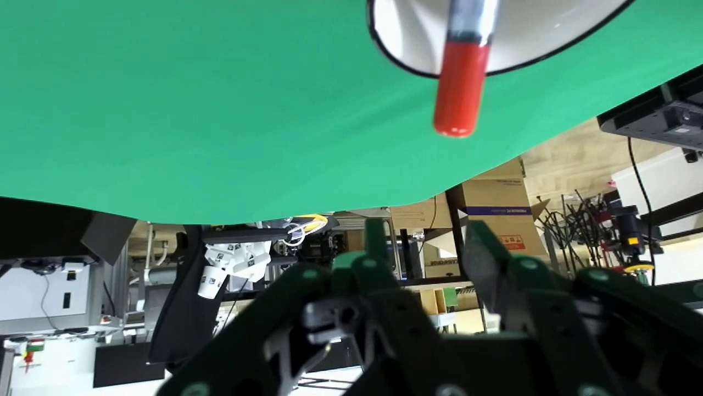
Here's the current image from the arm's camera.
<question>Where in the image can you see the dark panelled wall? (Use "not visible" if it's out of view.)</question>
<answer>not visible</answer>
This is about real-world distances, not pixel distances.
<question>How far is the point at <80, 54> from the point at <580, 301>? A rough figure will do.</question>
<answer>29 cm</answer>
